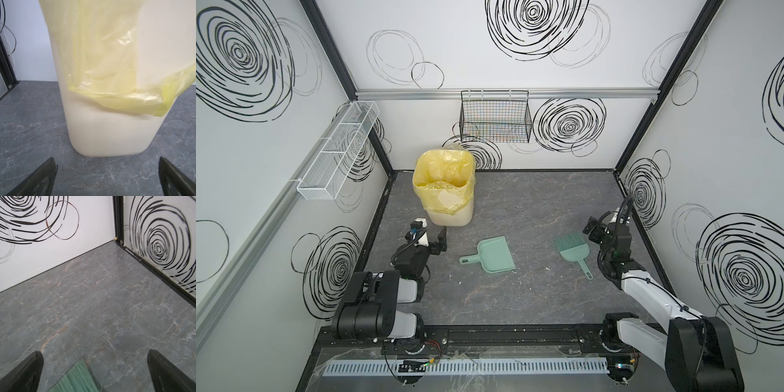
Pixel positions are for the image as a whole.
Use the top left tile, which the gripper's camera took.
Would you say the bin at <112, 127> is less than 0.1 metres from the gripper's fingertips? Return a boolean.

True

